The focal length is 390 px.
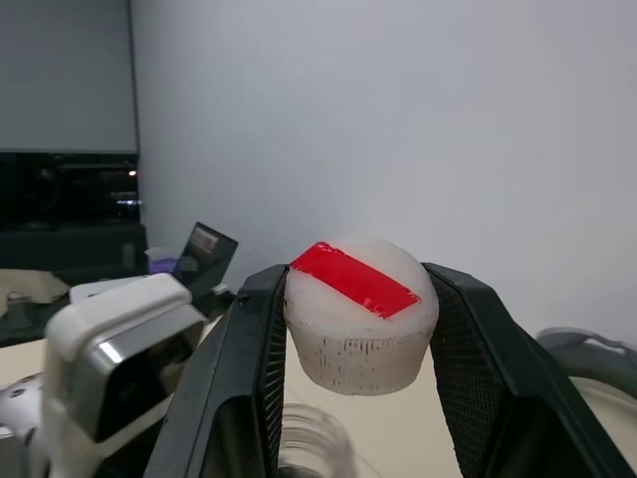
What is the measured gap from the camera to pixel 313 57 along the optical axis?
816 millimetres

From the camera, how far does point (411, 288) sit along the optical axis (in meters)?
0.082

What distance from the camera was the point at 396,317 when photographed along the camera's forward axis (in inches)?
3.04

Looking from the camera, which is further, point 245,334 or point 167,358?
point 167,358

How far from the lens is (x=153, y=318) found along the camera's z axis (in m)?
0.127

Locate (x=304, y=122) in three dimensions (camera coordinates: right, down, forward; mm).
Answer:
(-21, -259, 873)

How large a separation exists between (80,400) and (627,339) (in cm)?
59.2

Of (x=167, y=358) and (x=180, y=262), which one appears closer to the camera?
(x=167, y=358)

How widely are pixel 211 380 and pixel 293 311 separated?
0.027 metres

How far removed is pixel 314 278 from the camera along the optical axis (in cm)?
8.6

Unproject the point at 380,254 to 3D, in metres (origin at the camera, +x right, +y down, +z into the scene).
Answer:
(0.015, 0.003, 0.089)

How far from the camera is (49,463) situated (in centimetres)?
15.3

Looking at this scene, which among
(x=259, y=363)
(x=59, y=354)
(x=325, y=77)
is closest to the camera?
(x=259, y=363)

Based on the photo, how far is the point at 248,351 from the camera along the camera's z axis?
0.064 meters

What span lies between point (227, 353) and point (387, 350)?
0.103 ft

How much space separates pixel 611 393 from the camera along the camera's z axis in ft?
1.519

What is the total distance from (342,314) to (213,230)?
2.794 feet

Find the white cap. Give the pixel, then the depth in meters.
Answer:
[360, 313], 0.078 meters
